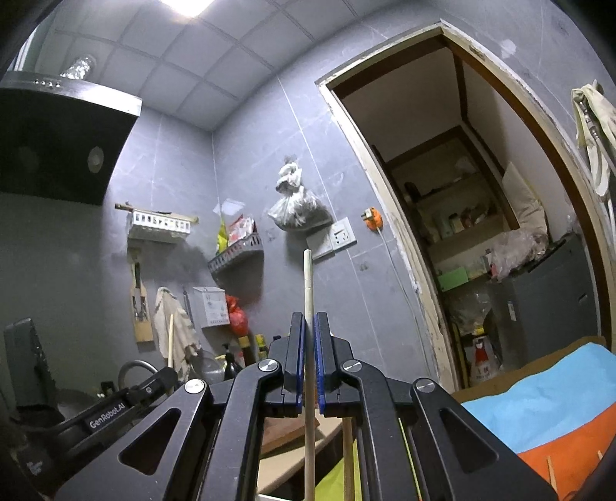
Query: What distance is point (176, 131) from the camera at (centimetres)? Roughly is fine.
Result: 110 centimetres.
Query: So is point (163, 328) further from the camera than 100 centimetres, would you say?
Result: Nope.
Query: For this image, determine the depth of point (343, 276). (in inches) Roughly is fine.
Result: 30 inches.
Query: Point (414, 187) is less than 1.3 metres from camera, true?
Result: Nope.
